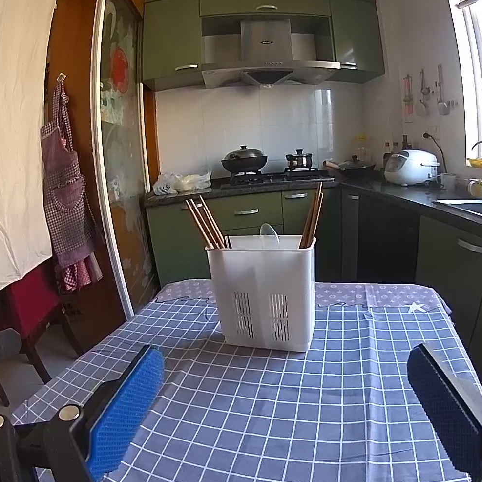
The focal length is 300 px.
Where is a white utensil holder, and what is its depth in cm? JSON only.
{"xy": [263, 289], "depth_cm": 39.7}
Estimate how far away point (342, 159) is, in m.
2.382
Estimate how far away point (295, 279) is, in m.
0.381
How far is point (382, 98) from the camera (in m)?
1.991
